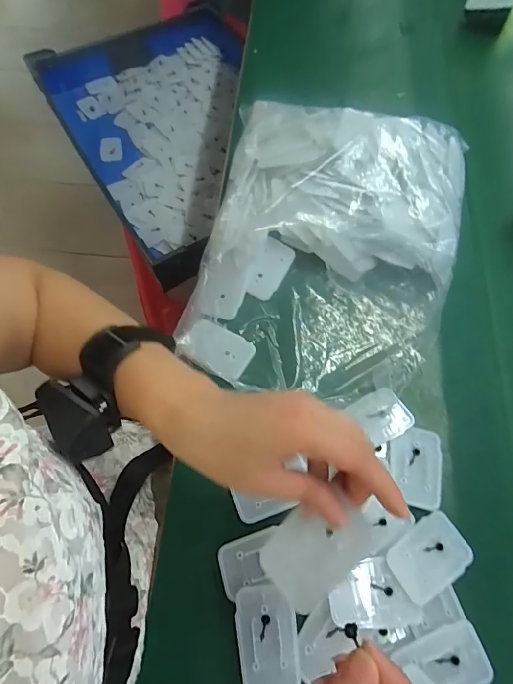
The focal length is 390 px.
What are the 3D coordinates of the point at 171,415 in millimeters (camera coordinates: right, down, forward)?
(-51, 44, 233)

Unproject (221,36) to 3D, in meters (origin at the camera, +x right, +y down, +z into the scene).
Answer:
(-0.081, -0.704, 0.906)

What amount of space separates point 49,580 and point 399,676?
16.5 cm

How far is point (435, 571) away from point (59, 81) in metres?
1.103

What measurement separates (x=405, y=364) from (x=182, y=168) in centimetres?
64.0

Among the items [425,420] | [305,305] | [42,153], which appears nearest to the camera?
[425,420]

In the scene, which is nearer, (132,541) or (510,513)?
(132,541)

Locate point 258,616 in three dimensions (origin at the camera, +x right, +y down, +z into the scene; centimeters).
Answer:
(0.2, 21.3, 30.5)

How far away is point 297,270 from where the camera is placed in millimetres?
425

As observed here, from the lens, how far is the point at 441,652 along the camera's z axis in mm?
290

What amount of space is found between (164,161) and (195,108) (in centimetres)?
16.2

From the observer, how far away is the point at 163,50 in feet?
2.949

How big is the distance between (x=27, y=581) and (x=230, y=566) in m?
0.191

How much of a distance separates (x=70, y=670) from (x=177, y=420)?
0.118 metres

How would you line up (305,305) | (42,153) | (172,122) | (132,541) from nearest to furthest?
(132,541), (305,305), (172,122), (42,153)

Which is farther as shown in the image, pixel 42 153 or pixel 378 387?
pixel 42 153

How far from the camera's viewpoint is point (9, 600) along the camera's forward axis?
165 millimetres

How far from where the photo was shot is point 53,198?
1.395 m

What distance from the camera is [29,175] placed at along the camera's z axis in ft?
4.566

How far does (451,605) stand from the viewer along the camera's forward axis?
30.0 centimetres

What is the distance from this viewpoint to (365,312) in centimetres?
40.8

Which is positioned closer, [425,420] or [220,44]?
[425,420]

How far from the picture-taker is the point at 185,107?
875 mm
